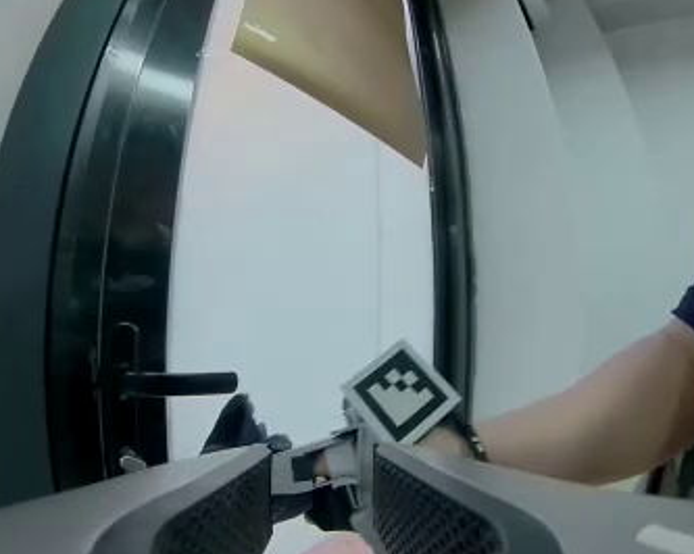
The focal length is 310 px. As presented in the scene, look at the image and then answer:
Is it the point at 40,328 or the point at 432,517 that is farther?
the point at 40,328

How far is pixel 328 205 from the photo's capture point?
1.823 feet

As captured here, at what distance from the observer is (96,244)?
0.238 m

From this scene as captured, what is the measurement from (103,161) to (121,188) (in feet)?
0.110

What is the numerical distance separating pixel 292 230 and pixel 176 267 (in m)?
0.198

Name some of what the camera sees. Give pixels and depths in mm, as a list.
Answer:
- handle (180, 384): 271 mm

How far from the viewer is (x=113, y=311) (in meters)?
0.256

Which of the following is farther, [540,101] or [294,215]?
[540,101]

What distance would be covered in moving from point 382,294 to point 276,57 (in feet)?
1.615

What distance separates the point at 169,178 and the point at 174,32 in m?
0.212

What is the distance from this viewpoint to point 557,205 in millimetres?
805

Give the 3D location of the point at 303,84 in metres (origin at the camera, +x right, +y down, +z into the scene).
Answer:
(-0.073, -0.349, 0.521)

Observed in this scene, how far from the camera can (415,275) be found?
0.781 metres

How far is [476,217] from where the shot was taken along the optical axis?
36.33 inches

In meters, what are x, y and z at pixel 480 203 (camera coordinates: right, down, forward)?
(0.402, -0.225, 0.918)

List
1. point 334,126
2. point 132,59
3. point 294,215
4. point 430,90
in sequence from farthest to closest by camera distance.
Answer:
point 430,90
point 334,126
point 294,215
point 132,59

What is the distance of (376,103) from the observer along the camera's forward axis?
0.678 metres

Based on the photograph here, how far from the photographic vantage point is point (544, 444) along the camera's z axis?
206 millimetres
